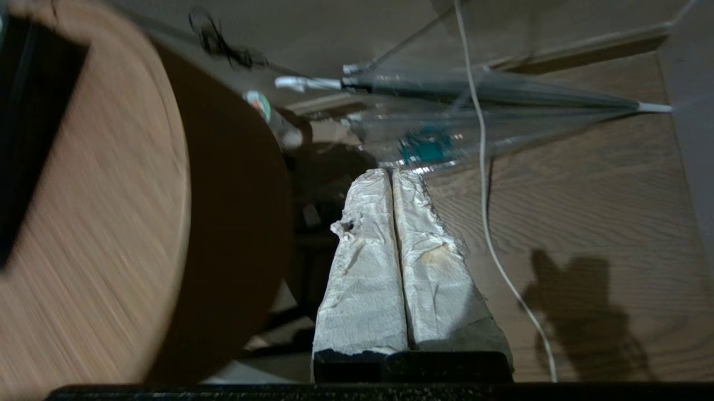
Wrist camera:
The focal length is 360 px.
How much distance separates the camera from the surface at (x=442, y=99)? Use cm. The camera sees the surface at (x=442, y=99) at a depth of 64.1 cm.
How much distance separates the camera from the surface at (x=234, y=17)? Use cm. The camera sees the surface at (x=234, y=17) at a depth of 51.5 cm.
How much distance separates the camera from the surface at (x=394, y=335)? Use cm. The camera sees the surface at (x=394, y=335) at a depth of 6.9 cm.
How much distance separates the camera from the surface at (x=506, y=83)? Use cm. The camera sees the surface at (x=506, y=83) at a depth of 63.0 cm.
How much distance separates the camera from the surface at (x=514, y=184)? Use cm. The camera sees the surface at (x=514, y=184) at a depth of 74.5 cm.
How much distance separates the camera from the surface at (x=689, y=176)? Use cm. The camera sees the surface at (x=689, y=176) at a depth of 65.6 cm.
